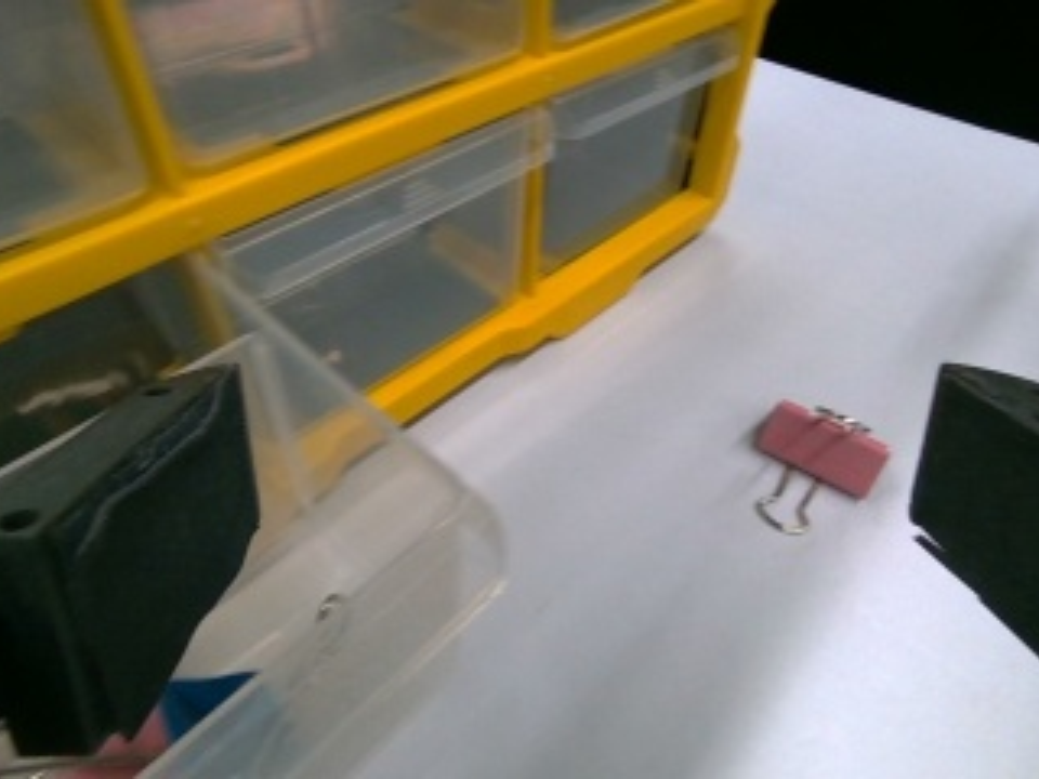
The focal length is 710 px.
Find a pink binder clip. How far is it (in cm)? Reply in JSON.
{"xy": [819, 443], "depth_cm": 25.5}
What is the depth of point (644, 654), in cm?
21.1
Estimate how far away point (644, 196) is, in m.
0.325
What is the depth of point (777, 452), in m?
0.264
